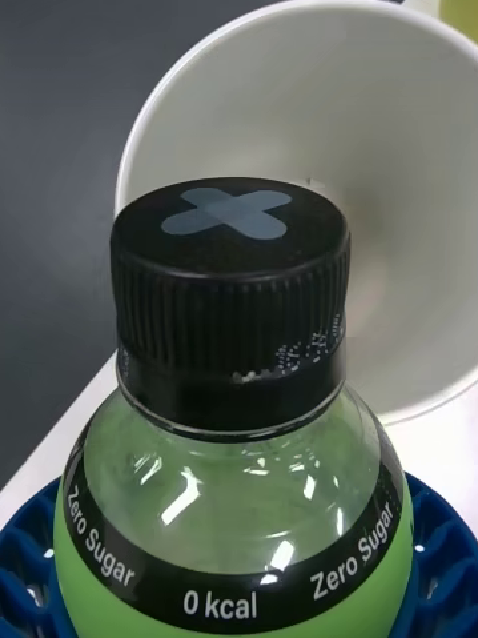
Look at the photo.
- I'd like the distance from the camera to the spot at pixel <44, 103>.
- approximately 124.8 centimeters
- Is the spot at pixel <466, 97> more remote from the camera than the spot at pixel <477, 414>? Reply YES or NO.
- NO
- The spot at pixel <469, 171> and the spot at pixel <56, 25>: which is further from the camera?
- the spot at pixel <56, 25>
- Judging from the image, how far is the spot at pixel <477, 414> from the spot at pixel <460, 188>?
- approximately 23.6 centimeters
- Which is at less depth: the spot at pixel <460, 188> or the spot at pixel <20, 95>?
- the spot at pixel <460, 188>
